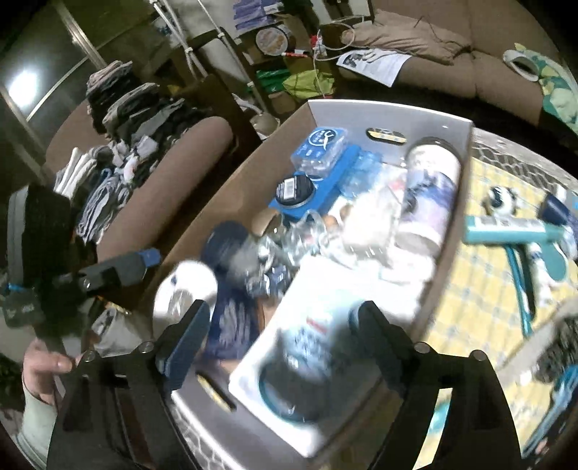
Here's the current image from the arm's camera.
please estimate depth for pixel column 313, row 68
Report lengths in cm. 90.5 centimeters
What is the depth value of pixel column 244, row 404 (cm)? 18.5 centimeters
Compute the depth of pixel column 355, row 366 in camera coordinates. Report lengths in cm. 17.0 centimeters
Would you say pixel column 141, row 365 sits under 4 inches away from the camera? Yes
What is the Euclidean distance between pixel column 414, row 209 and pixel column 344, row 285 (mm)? 107 millimeters
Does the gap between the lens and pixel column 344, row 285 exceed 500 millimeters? No
